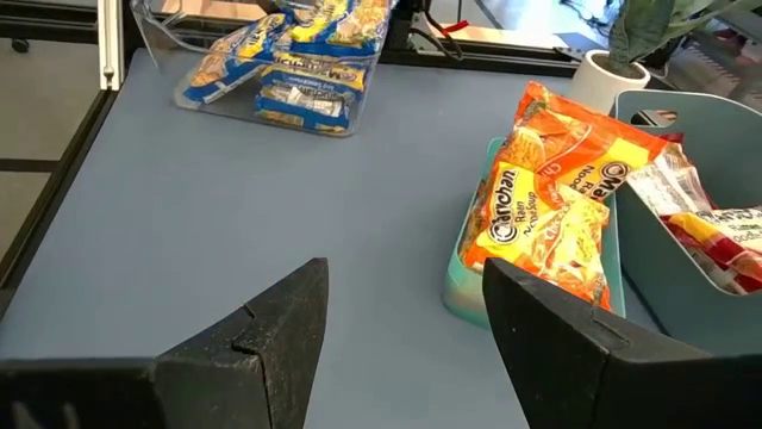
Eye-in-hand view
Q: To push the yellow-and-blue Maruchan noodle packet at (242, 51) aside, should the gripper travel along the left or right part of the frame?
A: Left.
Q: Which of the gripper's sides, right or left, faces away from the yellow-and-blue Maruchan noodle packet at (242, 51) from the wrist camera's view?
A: Right.
